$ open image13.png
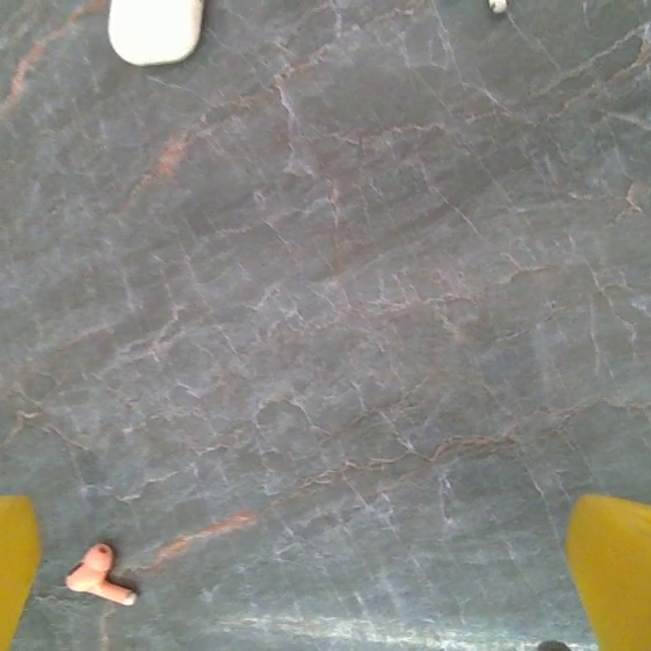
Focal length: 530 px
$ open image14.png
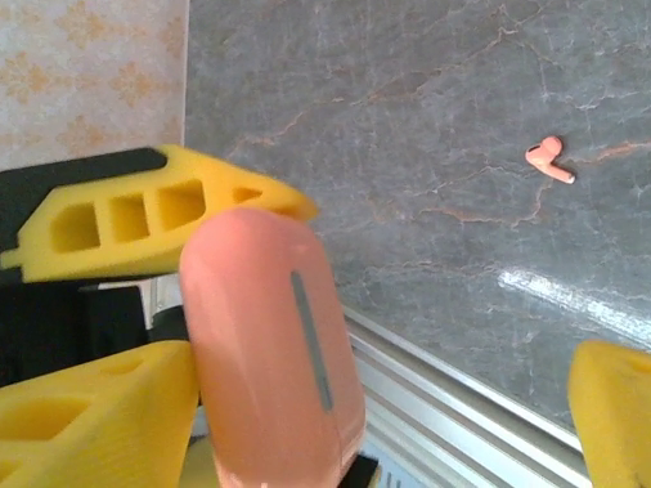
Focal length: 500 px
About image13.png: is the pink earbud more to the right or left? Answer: left
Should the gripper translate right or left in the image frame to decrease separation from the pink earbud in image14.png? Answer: right
